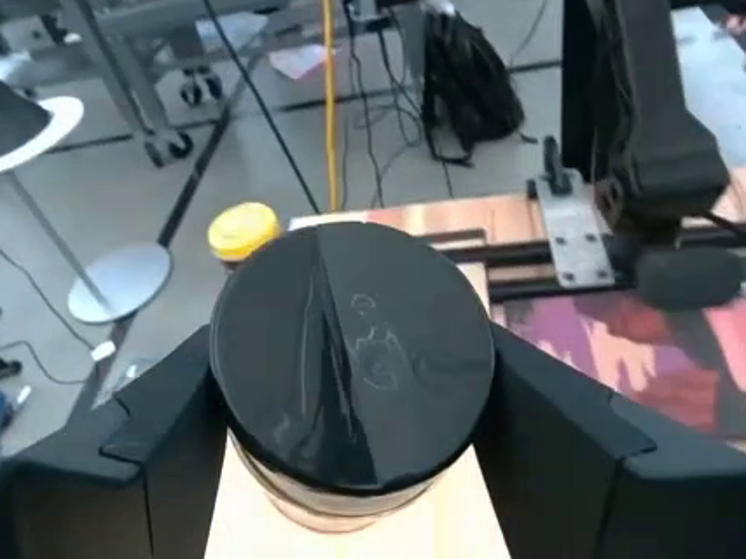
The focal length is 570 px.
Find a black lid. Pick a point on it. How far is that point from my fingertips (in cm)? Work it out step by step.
Where the fingertips would meet: at (350, 349), depth ≈ 11.0 cm
Black lid: at (353, 355), depth ≈ 8.6 cm
Ahead = object depth - fingertip depth = 8.6 - 11.0 = -2.4 cm
Right of the fingertips ≈ -0.2 cm
Down from the fingertips ≈ -0.3 cm
Total distance = sqrt(ahead^2 + right^2 + down^2) = sqrt((-2.4)^2 + (-0.2)^2 + (-0.3)^2) = 2.4 cm
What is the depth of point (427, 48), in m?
2.00
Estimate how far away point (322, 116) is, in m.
2.60
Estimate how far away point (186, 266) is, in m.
2.07
